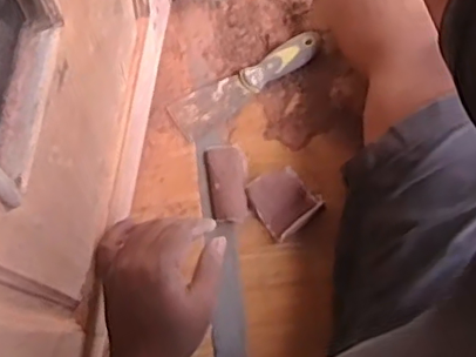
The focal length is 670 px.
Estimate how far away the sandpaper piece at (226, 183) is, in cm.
71.9
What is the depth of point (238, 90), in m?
0.742
